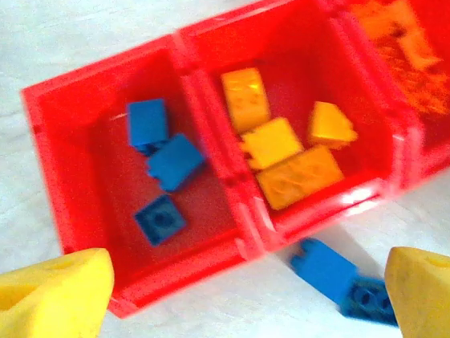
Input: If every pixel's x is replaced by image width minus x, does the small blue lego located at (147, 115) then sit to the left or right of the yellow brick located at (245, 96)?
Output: right
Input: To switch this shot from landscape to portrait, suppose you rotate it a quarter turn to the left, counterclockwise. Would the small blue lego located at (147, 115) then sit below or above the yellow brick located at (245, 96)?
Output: below
